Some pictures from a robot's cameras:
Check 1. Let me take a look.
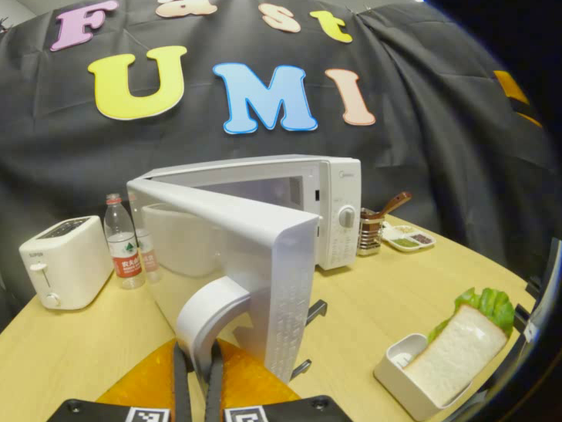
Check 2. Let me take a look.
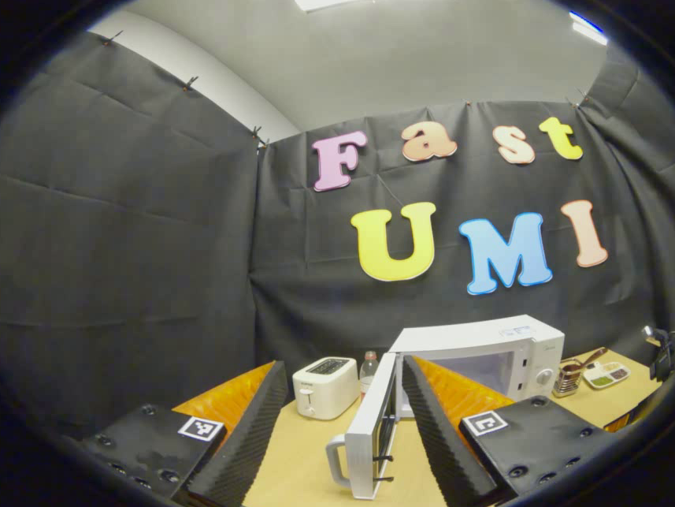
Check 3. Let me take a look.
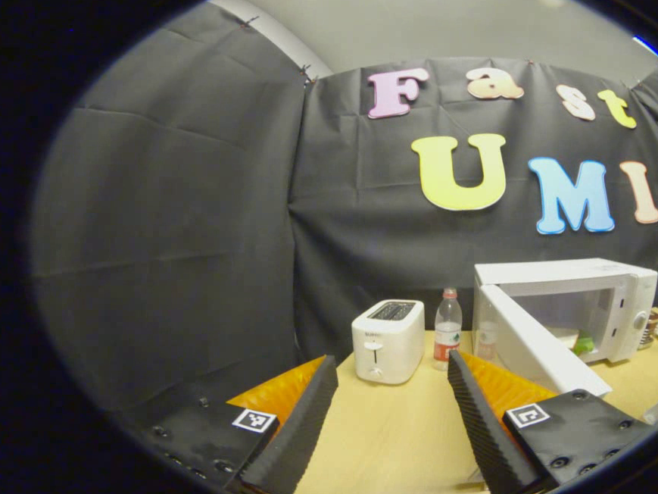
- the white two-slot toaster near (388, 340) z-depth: 17.7 inches
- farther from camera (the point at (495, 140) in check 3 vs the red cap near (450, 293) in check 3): the point at (495, 140) in check 3
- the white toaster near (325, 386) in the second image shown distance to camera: 23.4 inches
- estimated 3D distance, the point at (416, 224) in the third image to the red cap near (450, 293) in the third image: 13.3 inches
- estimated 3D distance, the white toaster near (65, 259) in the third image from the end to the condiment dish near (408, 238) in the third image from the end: 35.2 inches
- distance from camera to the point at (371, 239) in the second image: 39.7 inches
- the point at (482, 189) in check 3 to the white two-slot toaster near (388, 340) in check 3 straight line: 24.9 inches
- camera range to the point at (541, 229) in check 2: 30.3 inches
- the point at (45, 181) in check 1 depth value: 19.8 inches
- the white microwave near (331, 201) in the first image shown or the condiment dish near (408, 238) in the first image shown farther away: the condiment dish
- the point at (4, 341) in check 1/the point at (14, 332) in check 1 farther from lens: the point at (14, 332) in check 1
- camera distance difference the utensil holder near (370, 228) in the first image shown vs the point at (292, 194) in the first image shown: 3.9 inches
